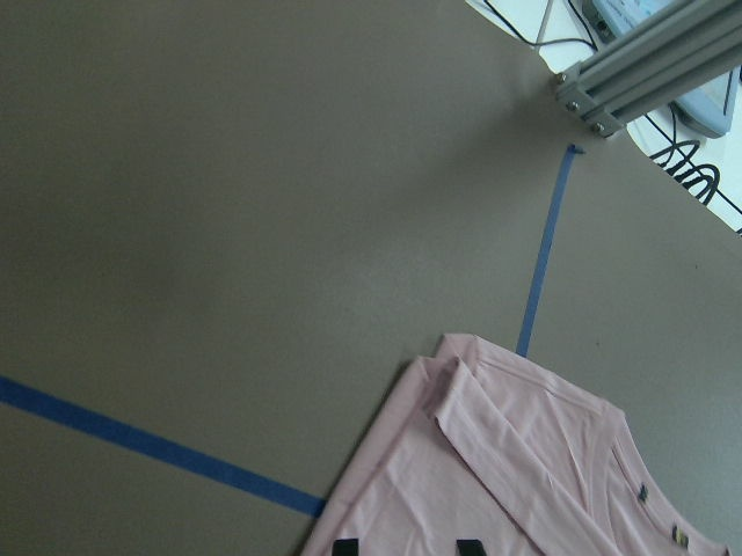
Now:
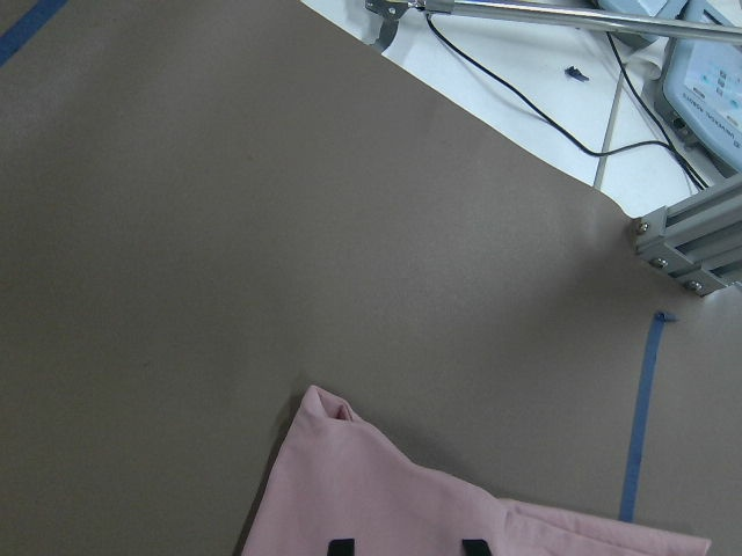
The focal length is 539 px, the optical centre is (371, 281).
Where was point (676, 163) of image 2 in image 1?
hidden
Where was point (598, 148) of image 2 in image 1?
[534, 39]
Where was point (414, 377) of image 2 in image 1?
[386, 161]
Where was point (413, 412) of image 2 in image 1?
[385, 185]
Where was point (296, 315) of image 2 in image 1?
[297, 103]
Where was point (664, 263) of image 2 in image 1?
[577, 106]
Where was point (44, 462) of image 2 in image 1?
[121, 174]
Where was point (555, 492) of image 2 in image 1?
[488, 256]
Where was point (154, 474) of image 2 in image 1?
[201, 194]
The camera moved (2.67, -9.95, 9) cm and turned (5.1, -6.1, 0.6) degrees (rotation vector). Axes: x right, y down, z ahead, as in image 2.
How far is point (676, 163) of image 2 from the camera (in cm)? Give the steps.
Same point in image 1: hidden, so can't triangulate
Depth ≈ 60.1 cm
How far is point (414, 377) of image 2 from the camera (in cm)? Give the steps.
Same point in image 1: (386, 161)
Lens distortion: small
With the camera's turn undone = (386, 161) rotated by (-5.1, 6.1, -0.6) degrees = (442, 209)
Parallax in y = 209 − 377 = -168 px
Pixels from centre = 209 − 281 = -72 px
Depth = (focal length × move down − pixels from centre × move ahead) / parallax = (539 × (-9.95) − (-72) × 9) / (-168) = (-5363.05 − (-648)) / (-168) = -4715.05 / (-168) = 28.1 cm
